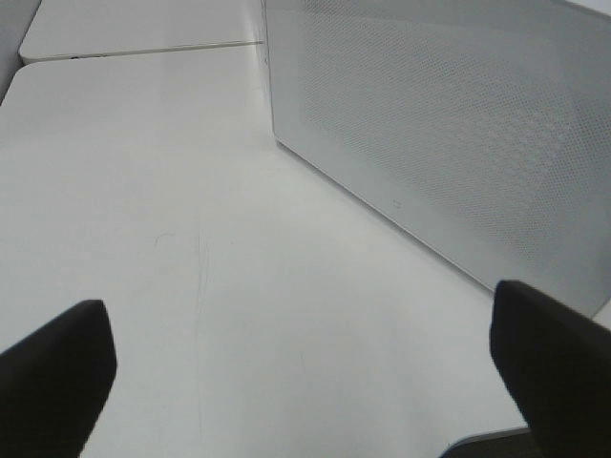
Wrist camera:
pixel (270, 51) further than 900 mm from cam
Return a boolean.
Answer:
False
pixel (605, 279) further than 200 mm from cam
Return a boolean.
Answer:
True
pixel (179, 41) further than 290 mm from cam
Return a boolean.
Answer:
True
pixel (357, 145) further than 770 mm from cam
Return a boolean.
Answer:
False
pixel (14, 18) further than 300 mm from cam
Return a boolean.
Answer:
True
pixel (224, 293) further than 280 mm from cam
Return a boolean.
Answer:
True
